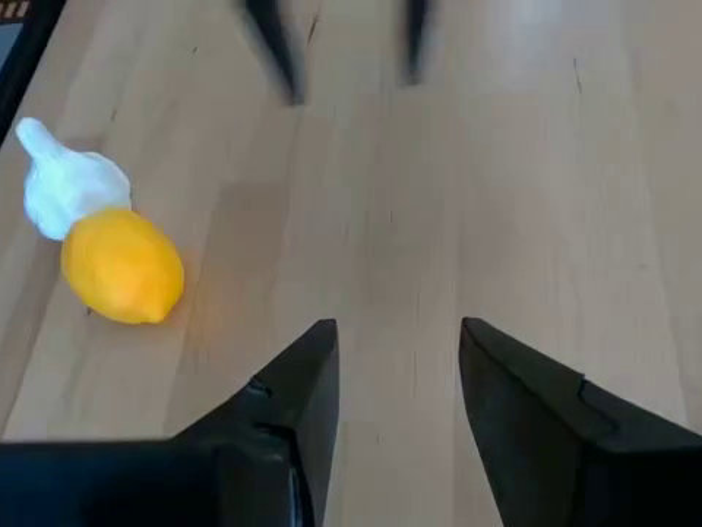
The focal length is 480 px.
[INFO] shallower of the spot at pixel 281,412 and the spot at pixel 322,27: the spot at pixel 281,412
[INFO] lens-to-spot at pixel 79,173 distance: 10.3 inches
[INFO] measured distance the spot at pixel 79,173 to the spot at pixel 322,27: 7.3 inches
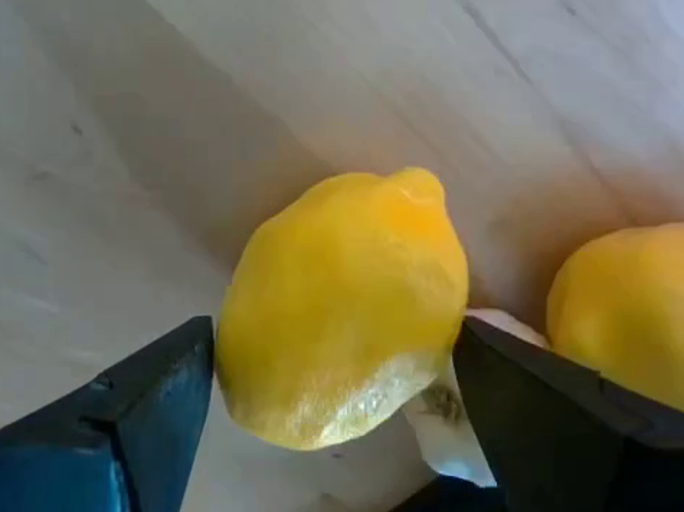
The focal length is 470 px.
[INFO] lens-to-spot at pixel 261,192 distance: 4.5 inches
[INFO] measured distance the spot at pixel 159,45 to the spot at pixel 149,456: 3.2 inches
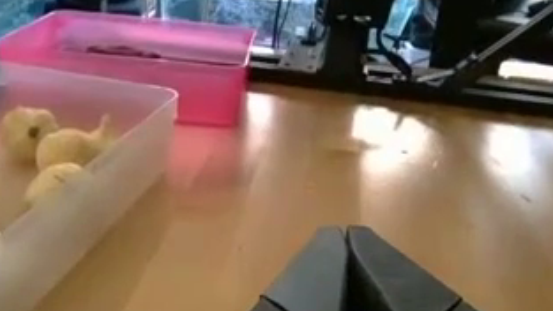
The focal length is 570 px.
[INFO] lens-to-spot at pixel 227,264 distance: 15.2 inches
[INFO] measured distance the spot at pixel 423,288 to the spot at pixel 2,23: 155.1 inches
